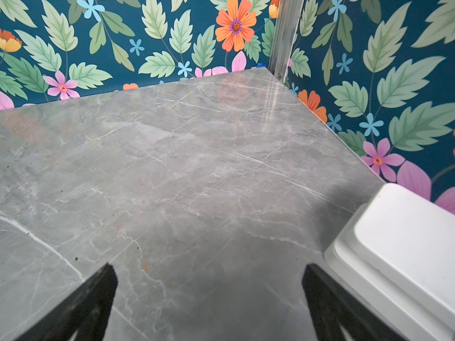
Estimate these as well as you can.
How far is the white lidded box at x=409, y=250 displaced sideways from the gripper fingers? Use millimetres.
132 to the right
